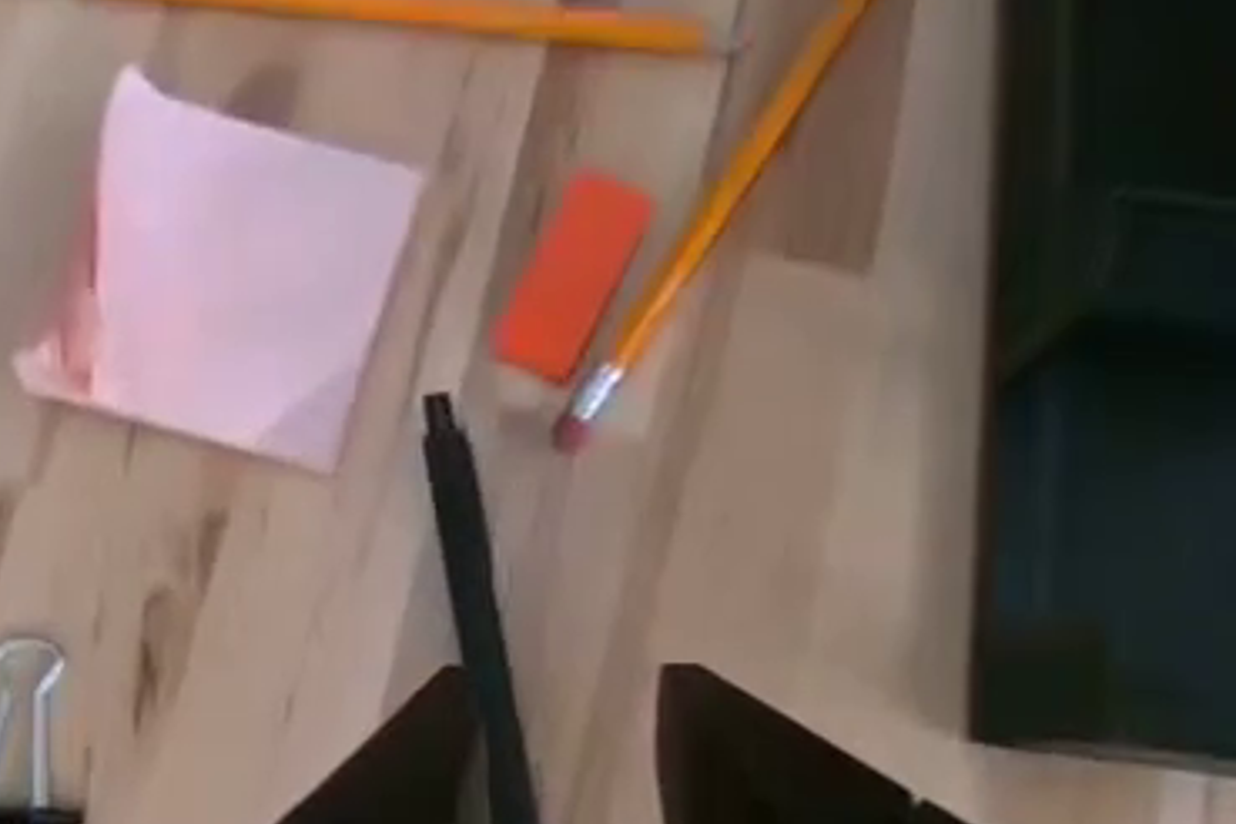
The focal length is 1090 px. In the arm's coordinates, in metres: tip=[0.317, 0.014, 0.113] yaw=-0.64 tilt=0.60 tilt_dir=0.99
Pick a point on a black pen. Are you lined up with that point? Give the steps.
Black pen: at (450, 463)
Where the gripper would land if it went straight down: (556, 745)
Offset right in the picture ~ -0.023 m
Offset up in the picture ~ 0.061 m
Picture right, in the arm's axes = (cos(yaw), sin(yaw)) = (cos(-0.64), sin(-0.64)) = (0.802, -0.597)
Picture up, in the arm's axes = (-sin(yaw), cos(yaw)) = (0.597, 0.802)
Move = offset right * picture right + offset up * picture up = -0.023 * (0.802, -0.597) + 0.061 * (0.597, 0.802) = (0.018, 0.063) m
Target = tip + move = (0.317, 0.014) + (0.018, 0.063) = (0.335, 0.077) m
Distance to move = sqrt(0.018**2 + 0.063**2) = 0.066 m
Lined up (within 0.02 m)? 0.066 >= 0.02, so no
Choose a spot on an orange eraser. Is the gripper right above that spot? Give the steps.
Orange eraser: at (601, 219)
Where the gripper would land if it went straight down: (556, 745)
Offset right in the picture ~ 0.011 m
Offset up in the picture ~ 0.121 m
Picture right, in the arm's axes = (cos(yaw), sin(yaw)) = (cos(-0.64), sin(-0.64)) = (0.802, -0.597)
Picture up, in the arm's axes = (-sin(yaw), cos(yaw)) = (0.597, 0.802)
Move = offset right * picture right + offset up * picture up = 0.011 * (0.802, -0.597) + 0.121 * (0.597, 0.802) = (0.081, 0.090) m
Target = tip + move = (0.317, 0.014) + (0.081, 0.090) = (0.398, 0.104) m
Distance to move = sqrt(0.081**2 + 0.090**2) = 0.121 m
Lined up (within 0.02 m)? 0.121 >= 0.02, so no
